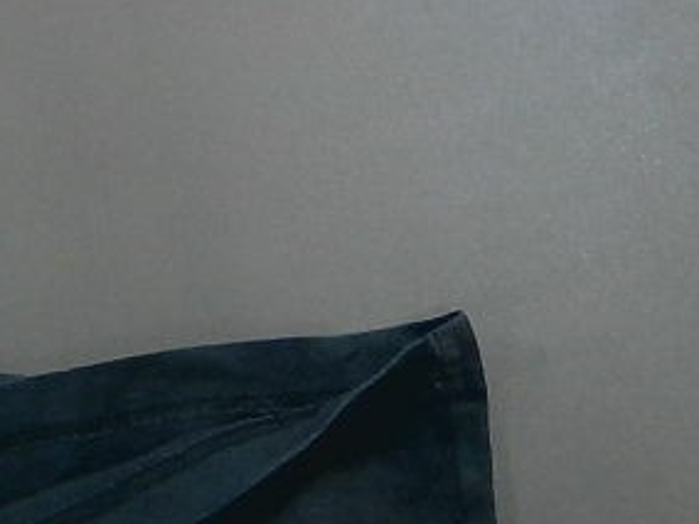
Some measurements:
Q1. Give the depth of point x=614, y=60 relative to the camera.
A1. 37.1cm

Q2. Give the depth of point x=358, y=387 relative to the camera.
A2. 34.6cm

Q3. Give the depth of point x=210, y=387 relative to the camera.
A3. 34.9cm

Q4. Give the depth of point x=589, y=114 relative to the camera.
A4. 36.6cm

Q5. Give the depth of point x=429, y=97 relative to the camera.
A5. 37.6cm

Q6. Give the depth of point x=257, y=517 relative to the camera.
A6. 33.5cm

